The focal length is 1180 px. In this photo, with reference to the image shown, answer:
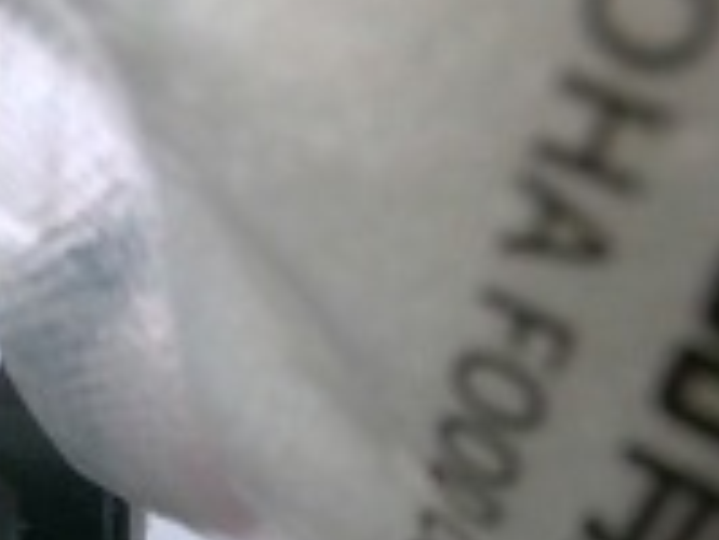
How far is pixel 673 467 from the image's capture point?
2.11 inches

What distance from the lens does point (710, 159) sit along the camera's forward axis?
1.84 inches

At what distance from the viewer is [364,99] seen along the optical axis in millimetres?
53

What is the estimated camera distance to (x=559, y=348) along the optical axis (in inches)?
2.11

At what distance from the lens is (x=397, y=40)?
0.168 feet

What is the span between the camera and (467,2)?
49 mm

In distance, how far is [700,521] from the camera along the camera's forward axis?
5.5 centimetres

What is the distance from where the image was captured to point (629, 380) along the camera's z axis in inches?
2.07

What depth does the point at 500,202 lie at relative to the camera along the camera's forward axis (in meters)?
0.052
